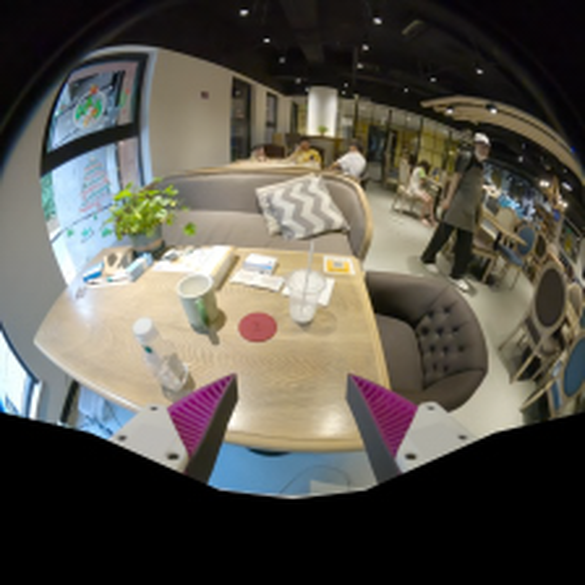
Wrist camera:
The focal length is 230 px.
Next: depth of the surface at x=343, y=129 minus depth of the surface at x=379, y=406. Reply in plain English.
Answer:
Roughly 184.2 inches farther from the camera.
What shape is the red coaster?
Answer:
The red coaster is round.
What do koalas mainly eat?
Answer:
Koalas mainly eat eucalyptus leaves.
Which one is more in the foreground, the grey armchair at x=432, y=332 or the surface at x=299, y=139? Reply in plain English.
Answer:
Going with the grey armchair at x=432, y=332.
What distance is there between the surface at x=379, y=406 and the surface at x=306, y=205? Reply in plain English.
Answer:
My estimate is 53.3 inches.
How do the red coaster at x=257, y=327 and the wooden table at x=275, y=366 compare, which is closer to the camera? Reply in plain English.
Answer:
Going with the wooden table.
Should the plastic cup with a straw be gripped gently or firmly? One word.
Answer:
Gently
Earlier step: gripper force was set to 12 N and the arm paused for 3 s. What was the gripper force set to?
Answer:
12 N
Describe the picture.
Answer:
A gripper faces a wooden café table with a mug, a bottle, a plastic cup with a straw and a potted plant, while people sit and stand in the background.
